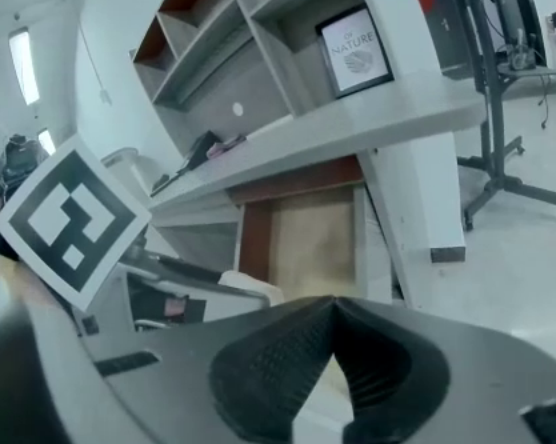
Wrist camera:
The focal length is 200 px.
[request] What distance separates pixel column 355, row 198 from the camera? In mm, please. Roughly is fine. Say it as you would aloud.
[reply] one hundred seventy-eight millimetres
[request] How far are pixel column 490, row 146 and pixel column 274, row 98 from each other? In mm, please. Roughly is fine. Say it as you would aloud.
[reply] one thousand one hundred twenty-eight millimetres
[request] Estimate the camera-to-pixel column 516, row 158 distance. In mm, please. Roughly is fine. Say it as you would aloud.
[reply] six hundred twenty millimetres
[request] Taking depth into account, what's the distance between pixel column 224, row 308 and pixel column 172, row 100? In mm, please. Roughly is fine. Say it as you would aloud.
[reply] nine hundred seventy-five millimetres
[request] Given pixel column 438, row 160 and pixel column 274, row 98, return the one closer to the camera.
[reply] pixel column 438, row 160
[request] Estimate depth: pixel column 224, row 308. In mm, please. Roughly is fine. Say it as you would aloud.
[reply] one hundred forty-eight millimetres
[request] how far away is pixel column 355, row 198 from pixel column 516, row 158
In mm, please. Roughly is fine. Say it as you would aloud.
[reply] one thousand four hundred seventy-two millimetres
